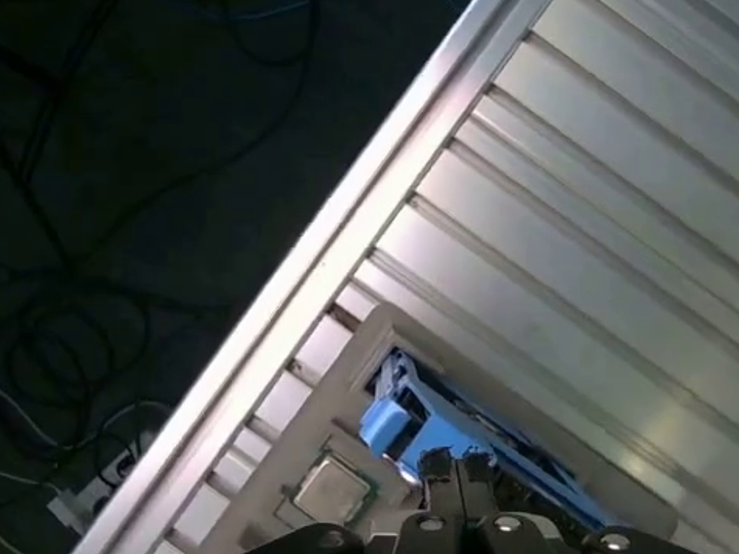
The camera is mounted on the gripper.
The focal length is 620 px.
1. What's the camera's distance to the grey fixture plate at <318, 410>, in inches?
13.9 in.
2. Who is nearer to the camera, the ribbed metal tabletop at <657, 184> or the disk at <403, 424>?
The disk.
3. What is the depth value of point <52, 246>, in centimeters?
117.2 cm.
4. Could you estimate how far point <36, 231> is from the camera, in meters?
1.172 m.
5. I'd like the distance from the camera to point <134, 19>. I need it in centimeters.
115.7 cm.
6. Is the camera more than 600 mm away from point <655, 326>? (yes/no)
No.
